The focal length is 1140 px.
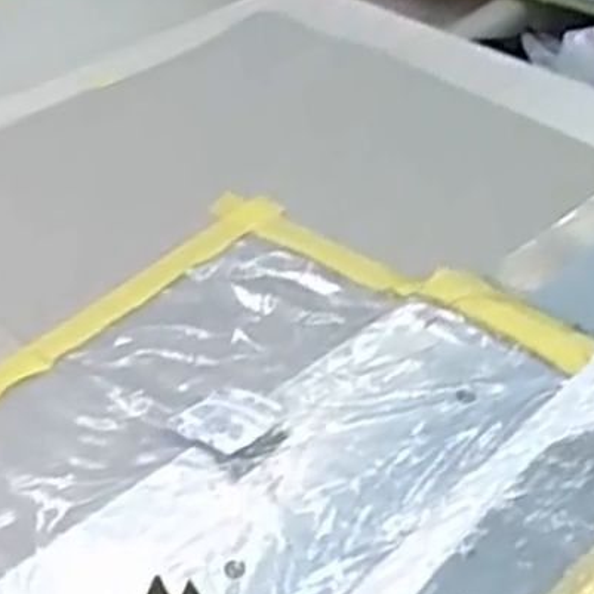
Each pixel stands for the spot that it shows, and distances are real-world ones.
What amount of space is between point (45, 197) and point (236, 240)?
0.615ft

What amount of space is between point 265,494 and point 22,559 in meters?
0.110

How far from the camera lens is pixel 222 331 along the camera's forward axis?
0.618m

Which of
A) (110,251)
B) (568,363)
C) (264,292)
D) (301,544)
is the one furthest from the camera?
(110,251)

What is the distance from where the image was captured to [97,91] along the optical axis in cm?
85.8

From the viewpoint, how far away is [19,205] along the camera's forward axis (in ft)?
2.599

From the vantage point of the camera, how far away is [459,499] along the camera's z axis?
1.694ft

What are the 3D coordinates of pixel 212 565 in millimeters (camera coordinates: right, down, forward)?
(-36, 113, 487)

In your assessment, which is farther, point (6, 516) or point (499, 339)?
point (499, 339)

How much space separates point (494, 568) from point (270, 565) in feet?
0.308

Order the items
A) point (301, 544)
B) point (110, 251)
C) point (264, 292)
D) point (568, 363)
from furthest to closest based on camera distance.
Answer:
point (110, 251) → point (264, 292) → point (568, 363) → point (301, 544)

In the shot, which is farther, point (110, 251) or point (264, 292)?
point (110, 251)

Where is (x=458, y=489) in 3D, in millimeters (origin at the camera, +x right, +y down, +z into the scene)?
(72, 86, 520)

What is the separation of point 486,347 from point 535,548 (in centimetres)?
12.9

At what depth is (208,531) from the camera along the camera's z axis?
1.642 ft

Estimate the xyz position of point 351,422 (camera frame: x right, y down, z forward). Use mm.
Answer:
(26, 60, 553)

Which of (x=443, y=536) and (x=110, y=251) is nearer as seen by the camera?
(x=443, y=536)

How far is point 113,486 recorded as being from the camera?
527mm

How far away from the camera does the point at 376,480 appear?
525mm

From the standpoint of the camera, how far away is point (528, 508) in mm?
511

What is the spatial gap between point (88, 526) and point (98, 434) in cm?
6.2

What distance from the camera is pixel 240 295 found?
2.123ft

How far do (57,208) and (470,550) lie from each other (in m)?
0.428
